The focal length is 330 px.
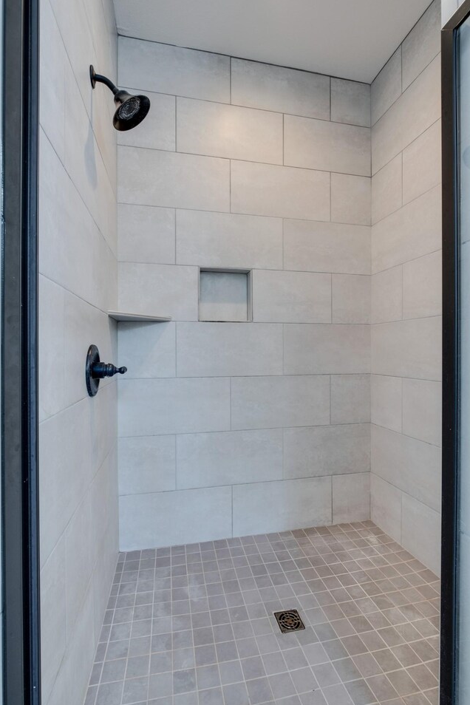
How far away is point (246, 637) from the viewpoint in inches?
45.7

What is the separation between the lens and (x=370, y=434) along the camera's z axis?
6.46 feet

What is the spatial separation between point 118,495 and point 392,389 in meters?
1.53

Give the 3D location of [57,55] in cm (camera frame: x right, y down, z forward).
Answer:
(-41, -69, 76)

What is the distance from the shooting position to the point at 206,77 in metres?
1.73

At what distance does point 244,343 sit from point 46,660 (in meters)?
1.38

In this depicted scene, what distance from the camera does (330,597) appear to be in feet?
4.41

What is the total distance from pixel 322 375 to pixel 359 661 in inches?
47.4

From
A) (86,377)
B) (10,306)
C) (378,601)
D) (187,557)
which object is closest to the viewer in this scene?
(10,306)

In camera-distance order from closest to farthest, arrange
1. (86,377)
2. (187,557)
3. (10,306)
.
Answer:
(10,306) → (86,377) → (187,557)

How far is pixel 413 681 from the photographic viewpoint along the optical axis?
100 centimetres

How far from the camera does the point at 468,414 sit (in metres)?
0.70

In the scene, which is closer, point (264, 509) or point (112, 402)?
point (112, 402)

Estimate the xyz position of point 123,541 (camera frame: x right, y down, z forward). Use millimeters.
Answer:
(-563, 950, 1657)

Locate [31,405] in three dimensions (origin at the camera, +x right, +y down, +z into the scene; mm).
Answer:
(-361, 94, 585)

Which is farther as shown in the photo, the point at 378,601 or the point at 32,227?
the point at 378,601

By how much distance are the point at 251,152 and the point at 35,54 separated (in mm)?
1402

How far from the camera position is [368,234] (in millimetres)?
1971

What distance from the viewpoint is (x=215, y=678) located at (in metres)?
1.02

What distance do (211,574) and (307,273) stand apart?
1.58m

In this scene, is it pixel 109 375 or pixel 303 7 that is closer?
pixel 109 375

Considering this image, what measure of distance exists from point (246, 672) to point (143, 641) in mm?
368

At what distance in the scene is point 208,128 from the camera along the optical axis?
173 centimetres
